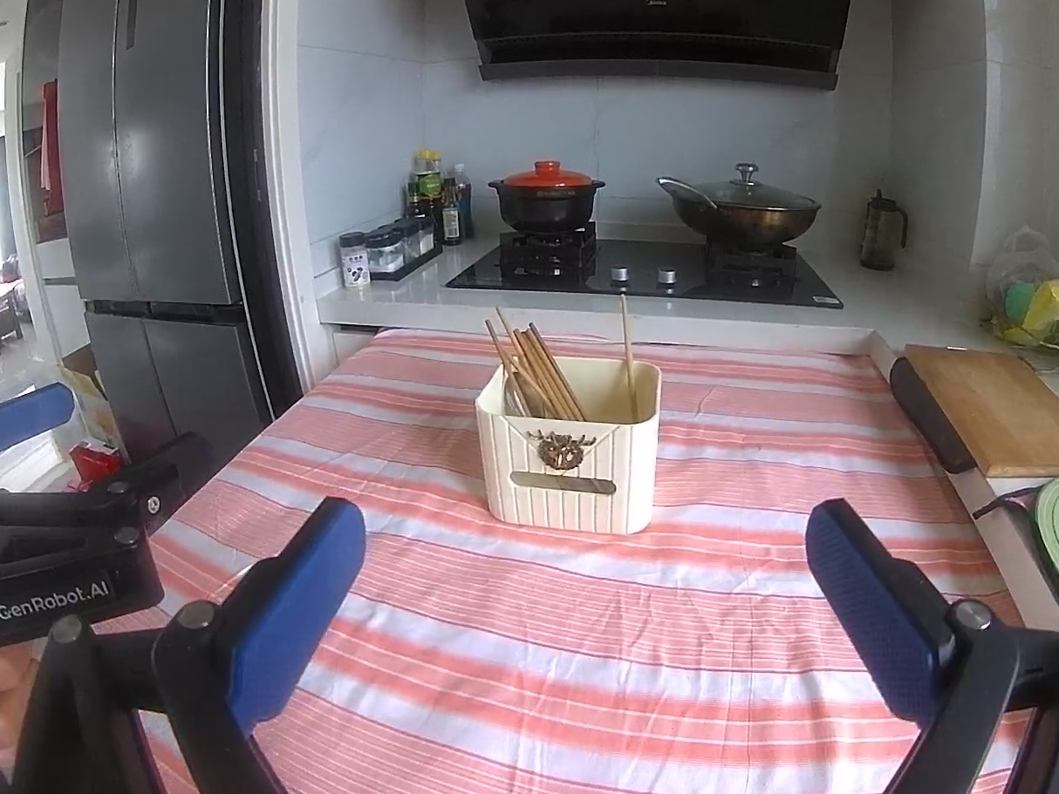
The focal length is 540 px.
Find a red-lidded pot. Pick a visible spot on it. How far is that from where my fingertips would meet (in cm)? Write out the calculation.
Where the fingertips would meet: pixel (587, 488), depth ~ 12.9 cm
Red-lidded pot: pixel (546, 200), depth ~ 107.2 cm
Ahead = object depth - fingertip depth = 107.2 - 12.9 = 94.3 cm
Right of the fingertips ~ -7.6 cm
Down from the fingertips ~ -32.3 cm
Total distance = sqrt(ahead**2 + right**2 + down**2) = sqrt(94.3**2 + (-7.6)**2 + (-32.3)**2) = 100.0 cm
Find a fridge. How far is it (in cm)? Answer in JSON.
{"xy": [139, 240], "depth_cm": 94.2}
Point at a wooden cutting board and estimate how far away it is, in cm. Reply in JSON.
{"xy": [1007, 417], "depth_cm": 49.3}
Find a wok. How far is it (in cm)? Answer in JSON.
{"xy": [745, 212], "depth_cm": 94.9}
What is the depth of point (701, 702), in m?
0.312
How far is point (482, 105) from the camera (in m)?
1.331
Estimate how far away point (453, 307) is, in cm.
92.1
